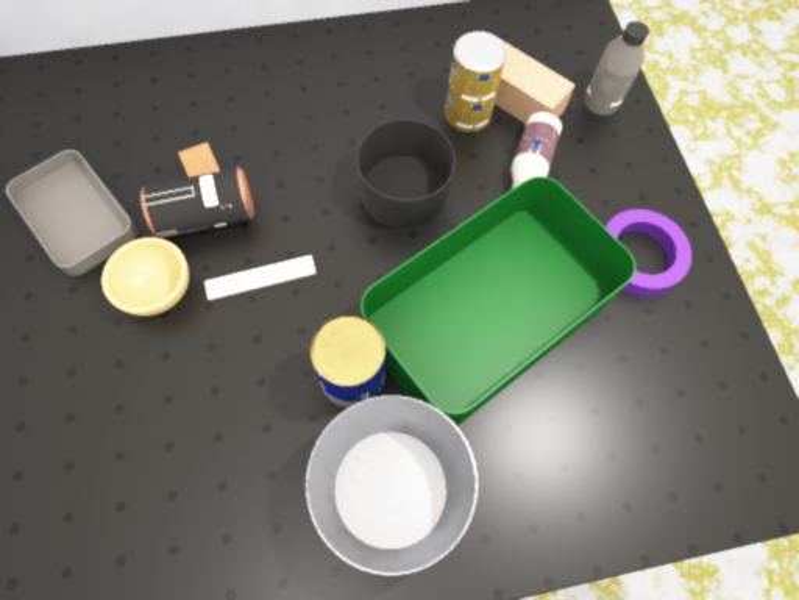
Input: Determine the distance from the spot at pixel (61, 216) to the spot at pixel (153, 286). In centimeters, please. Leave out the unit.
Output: 16.6
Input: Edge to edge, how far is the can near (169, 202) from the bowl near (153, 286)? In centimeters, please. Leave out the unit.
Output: 1.1
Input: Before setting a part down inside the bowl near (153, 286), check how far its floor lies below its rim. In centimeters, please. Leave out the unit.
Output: 4.1
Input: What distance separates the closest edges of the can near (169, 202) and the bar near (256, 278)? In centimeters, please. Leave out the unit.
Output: 6.5
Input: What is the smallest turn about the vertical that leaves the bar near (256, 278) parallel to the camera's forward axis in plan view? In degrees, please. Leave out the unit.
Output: 70
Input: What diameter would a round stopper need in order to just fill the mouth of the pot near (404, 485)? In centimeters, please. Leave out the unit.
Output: 15.8
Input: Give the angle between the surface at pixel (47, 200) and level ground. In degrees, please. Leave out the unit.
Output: 0
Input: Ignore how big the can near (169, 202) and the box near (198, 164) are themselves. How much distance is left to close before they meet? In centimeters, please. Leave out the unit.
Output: 1.8
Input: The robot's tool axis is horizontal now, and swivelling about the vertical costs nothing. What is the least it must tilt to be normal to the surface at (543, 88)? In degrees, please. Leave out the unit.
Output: 90
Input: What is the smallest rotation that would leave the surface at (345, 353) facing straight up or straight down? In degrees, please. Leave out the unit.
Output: 0
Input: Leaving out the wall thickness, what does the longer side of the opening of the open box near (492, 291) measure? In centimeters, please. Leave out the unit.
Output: 28.7
